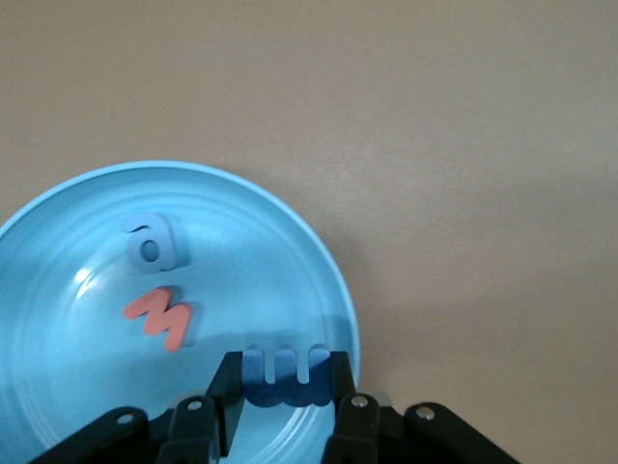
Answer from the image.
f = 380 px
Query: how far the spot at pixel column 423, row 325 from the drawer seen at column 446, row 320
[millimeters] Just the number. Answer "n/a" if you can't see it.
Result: n/a
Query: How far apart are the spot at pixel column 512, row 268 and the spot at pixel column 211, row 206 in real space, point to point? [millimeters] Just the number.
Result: 180
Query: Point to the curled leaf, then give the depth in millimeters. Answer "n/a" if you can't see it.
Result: n/a
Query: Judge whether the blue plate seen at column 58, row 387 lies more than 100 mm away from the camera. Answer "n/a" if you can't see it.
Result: yes
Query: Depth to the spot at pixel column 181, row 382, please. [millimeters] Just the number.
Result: 202
